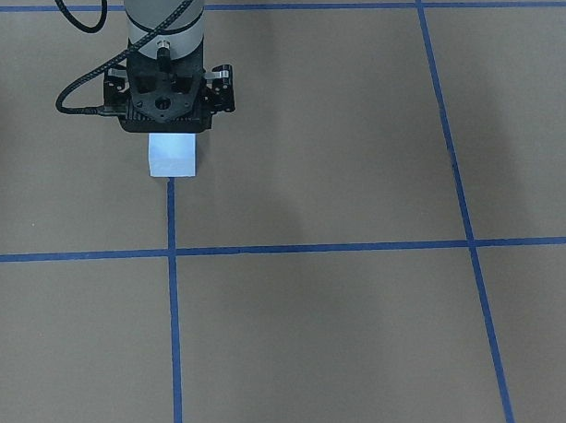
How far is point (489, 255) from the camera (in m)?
0.854
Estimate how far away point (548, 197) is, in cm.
89.2
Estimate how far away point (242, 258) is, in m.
0.839
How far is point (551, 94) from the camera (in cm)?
96.6
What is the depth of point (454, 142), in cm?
92.2
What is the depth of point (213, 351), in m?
0.784
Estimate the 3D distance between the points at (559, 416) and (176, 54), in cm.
63.0
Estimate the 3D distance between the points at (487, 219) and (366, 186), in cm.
17.1
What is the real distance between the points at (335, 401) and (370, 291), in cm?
14.7
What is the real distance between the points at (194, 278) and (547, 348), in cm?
45.7
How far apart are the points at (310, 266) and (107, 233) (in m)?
0.271
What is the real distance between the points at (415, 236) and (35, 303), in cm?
50.4
